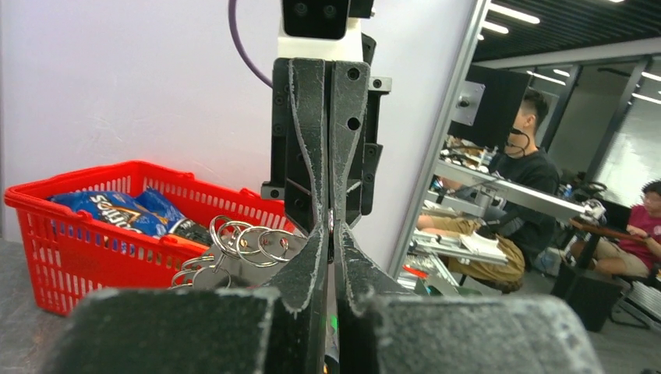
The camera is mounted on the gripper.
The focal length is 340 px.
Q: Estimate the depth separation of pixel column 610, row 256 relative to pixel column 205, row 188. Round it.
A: about 2.1 meters
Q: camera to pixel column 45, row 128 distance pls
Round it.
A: about 0.8 meters
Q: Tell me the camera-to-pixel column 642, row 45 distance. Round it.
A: about 3.9 meters
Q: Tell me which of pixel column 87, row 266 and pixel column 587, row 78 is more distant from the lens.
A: pixel column 587, row 78
